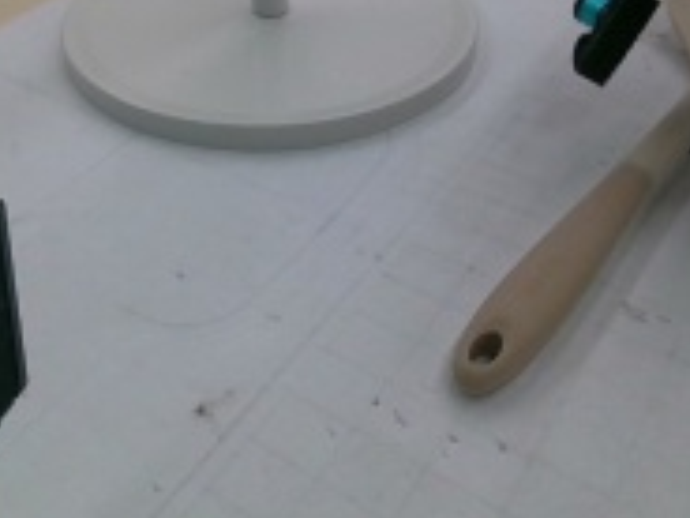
Camera-to-point at x=478, y=339 range (centimetres)? Format: JSON -> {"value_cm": 25.4}
Find which of the point at x=586, y=197 and the point at x=436, y=452 lies farther from the camera. Format: JSON -> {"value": "point at x=586, y=197"}
what's the gap in depth from the point at x=526, y=384 to the point at x=680, y=219
I need it in centimetres. Format: JSON -> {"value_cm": 5.7}
The point at x=208, y=212 is how far from the camera (centimetres)? Format: JSON -> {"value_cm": 31.3}
Quick one: depth of the point at x=376, y=223 (centimetres)? Format: JSON -> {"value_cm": 31.1}
